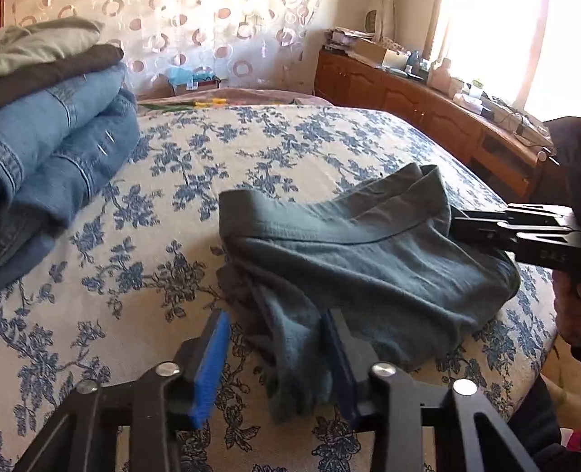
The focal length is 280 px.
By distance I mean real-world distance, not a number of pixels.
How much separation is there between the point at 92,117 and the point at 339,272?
0.241m

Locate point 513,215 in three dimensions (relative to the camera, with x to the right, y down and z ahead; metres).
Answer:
(0.205, -0.021, 0.196)

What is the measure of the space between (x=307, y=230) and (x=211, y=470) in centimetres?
13.7

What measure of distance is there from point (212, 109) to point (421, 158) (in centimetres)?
30.8

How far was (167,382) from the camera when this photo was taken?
0.212ft

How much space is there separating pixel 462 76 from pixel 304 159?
1806 mm

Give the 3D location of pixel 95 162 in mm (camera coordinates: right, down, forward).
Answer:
(-157, -62, 182)

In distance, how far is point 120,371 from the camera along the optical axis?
11.0 cm

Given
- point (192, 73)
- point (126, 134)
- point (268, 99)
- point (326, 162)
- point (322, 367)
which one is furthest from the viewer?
point (192, 73)

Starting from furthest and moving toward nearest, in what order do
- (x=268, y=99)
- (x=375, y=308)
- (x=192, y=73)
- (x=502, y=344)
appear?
(x=192, y=73), (x=268, y=99), (x=502, y=344), (x=375, y=308)

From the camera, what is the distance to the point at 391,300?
0.443ft

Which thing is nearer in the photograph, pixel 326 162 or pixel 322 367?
pixel 322 367

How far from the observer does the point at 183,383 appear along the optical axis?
0.067 metres

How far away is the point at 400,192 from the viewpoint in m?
0.211

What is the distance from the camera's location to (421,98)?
4.342 ft

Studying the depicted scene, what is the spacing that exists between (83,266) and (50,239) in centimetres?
4.4

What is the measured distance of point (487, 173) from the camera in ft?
3.629

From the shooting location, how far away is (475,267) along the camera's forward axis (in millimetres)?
169

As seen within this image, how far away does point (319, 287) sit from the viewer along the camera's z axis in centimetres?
13.6

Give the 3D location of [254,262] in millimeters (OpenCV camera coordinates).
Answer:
(-18, 14, 141)

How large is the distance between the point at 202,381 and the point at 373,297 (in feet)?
0.309

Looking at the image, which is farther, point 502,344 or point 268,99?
point 268,99

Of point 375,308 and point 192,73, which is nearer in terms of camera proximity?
point 375,308
